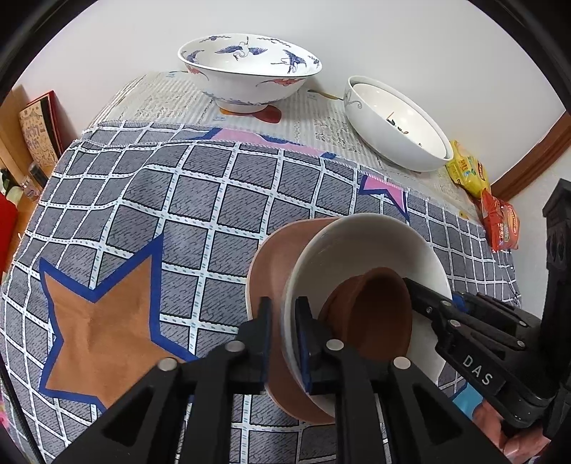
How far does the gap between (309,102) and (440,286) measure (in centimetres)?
31.9

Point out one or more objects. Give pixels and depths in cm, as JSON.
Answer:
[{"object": "checked cloth", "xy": [213, 199], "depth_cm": 16.8}, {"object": "white bowl", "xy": [371, 246], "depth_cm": 13.7}, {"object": "pink plate", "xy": [274, 257], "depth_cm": 13.9}]

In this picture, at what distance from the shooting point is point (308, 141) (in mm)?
247

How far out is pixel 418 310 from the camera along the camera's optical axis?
124 mm

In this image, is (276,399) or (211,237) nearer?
(276,399)

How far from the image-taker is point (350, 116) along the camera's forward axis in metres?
0.249

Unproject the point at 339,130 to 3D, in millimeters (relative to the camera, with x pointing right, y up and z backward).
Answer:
(82, 169, -275)

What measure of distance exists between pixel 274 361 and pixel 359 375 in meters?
0.057

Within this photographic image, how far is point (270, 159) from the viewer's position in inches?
7.47

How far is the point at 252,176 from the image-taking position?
0.180 m

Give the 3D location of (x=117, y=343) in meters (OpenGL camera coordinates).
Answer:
(-0.118, -0.068, -0.114)

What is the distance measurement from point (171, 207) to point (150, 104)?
0.654 feet

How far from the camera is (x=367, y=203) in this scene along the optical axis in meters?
0.224

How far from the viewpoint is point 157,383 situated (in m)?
0.053

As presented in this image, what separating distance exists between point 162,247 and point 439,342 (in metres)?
0.198

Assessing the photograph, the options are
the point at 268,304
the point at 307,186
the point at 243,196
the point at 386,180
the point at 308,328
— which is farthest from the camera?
the point at 386,180

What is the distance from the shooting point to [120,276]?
5.05 inches

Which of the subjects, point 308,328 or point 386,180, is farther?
point 386,180
